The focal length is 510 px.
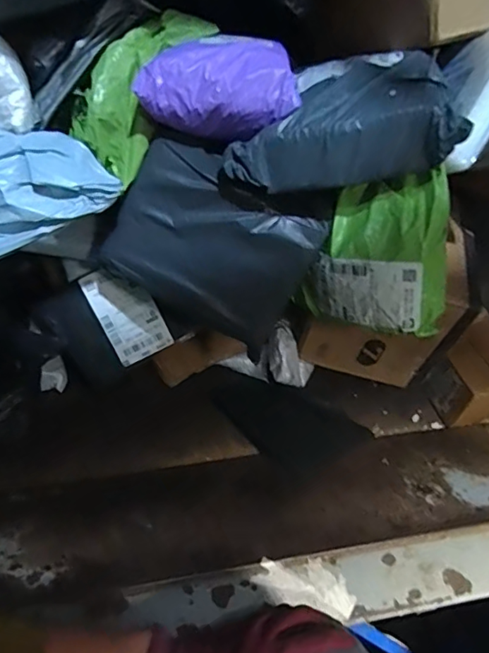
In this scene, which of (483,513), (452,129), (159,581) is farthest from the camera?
(483,513)

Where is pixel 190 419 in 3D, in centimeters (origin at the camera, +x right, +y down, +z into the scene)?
(-7.7, 13.1, 70.9)

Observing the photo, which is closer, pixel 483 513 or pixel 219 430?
pixel 483 513

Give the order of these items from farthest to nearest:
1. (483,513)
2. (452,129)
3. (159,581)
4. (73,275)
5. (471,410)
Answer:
(471,410)
(73,275)
(483,513)
(159,581)
(452,129)

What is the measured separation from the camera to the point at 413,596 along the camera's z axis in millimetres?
505

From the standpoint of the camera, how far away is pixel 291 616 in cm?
37.8

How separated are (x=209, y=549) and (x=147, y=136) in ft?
1.43

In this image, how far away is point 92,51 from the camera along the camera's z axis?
51.2cm

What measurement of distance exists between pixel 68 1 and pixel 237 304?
0.32 m

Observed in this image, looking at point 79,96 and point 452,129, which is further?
point 79,96

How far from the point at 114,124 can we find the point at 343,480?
477mm

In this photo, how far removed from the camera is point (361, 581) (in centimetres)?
50.8

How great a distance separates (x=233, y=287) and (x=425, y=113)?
24.6 centimetres

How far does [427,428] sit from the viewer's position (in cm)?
74.8

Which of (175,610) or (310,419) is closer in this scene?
(175,610)

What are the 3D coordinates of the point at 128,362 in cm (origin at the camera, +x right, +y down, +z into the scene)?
(-15.7, 4.9, 68.0)

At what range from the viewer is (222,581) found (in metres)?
0.49

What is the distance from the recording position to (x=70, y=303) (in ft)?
2.14

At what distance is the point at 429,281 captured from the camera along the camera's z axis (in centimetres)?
50.5

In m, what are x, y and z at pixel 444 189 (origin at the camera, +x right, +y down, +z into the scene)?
(0.183, -0.125, 0.490)

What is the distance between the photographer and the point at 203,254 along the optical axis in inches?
21.88

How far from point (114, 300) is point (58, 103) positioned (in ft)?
0.77

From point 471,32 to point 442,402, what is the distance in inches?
18.14
